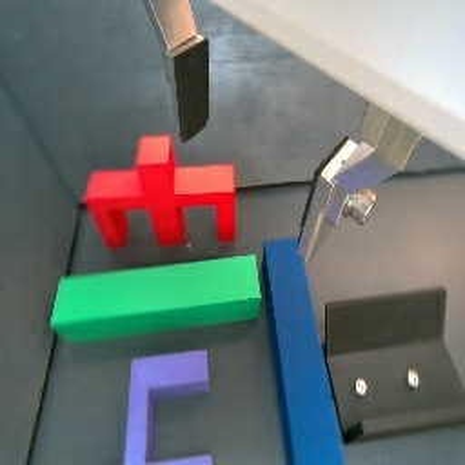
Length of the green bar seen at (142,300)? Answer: Approximately 7.8 inches.
